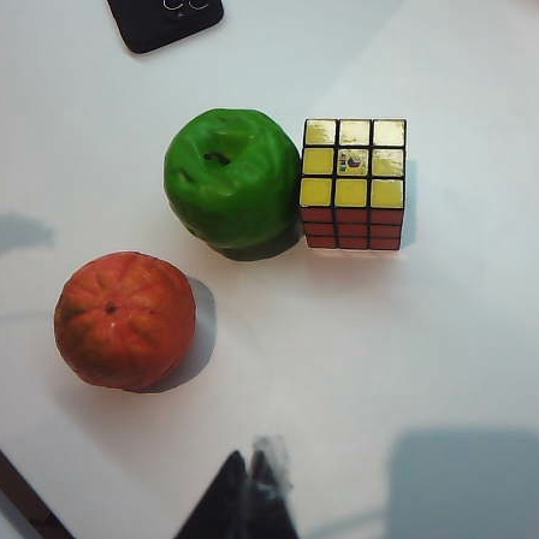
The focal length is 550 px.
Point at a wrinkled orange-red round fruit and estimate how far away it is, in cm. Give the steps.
Location: (124, 313)
Edges: (54, 320), (194, 320)
Size in pixels = 194 − 54 = 140 px
True size ≈ 6.9 cm
Distance from the camera = focal length × true size ÷ size in pixels = 550 × 6.9 ÷ 140 = 27.1 cm
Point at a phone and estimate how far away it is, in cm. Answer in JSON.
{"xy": [163, 3], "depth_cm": 42.2}
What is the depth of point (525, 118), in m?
0.36
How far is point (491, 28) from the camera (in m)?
0.39
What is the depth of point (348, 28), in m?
0.41
